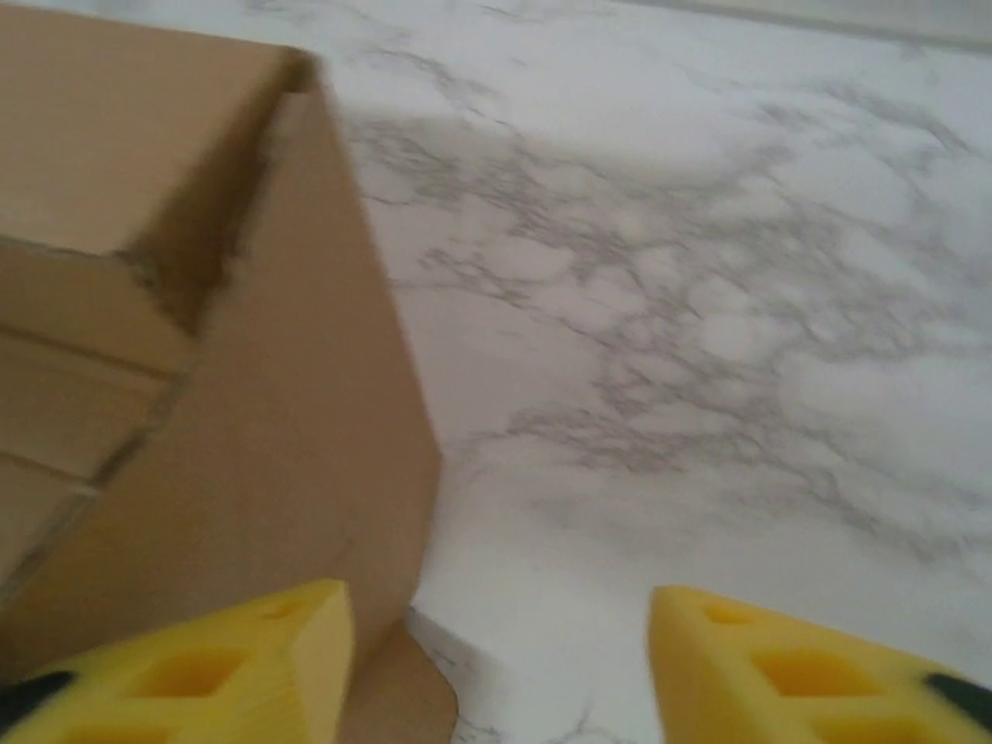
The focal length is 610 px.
measured depth of the cardboard at (219,440) (mm) = 90
the cardboard at (219,440) lateral position vs fingertips (mm; count right as positive) = -42
fingers-to-cardboard at (219,440) vertical offset, tool frame (mm; use signs: + is up) = 25
